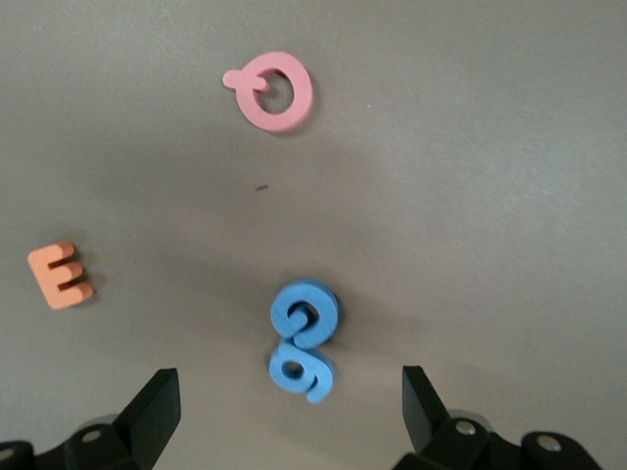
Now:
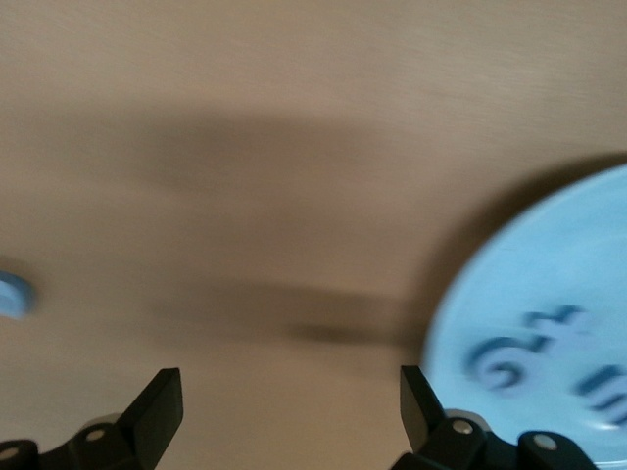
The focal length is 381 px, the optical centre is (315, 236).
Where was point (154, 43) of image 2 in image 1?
[604, 199]
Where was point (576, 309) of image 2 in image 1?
out of view
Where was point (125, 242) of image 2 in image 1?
[469, 361]
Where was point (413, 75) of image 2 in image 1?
out of view
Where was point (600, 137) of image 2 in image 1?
out of view
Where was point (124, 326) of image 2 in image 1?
hidden
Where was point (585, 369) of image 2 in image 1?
out of view
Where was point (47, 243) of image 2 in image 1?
[385, 337]
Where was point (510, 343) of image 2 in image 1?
out of view
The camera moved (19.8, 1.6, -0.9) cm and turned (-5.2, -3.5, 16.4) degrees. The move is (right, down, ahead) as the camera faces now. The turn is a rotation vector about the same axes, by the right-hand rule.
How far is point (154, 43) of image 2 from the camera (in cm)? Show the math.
Same point in image 1: (604, 199)
Lens distortion: small
With the camera's turn undone = (604, 199) rotated by (5.2, 3.5, -16.4) degrees = (620, 71)
Shift in x = 620 - 154 = 466 px
Pixels from centre = 620 - 315 = 305 px
Depth = (focal length × move right - pixels from centre × move ahead) / shift = (381 × 19.8 - 305 × (-0.9)) / 466 = (7543.8 - (-274.5)) / 466 = 7818.3 / 466 = 16.8 cm
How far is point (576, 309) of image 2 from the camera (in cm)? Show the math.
Same point in image 1: out of view, so can't triangulate
Depth by eye ≈ 18.6 cm
